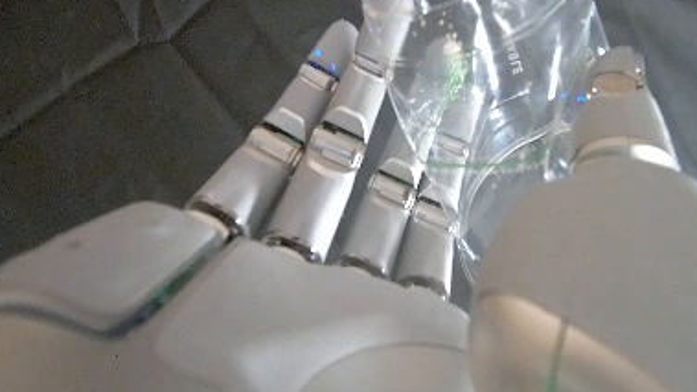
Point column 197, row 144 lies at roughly 52.6 centimeters from the camera.
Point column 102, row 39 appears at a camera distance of 50.2 centimeters.
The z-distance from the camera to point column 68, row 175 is 51.3 centimeters.
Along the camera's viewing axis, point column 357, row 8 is 52.6 centimeters out.
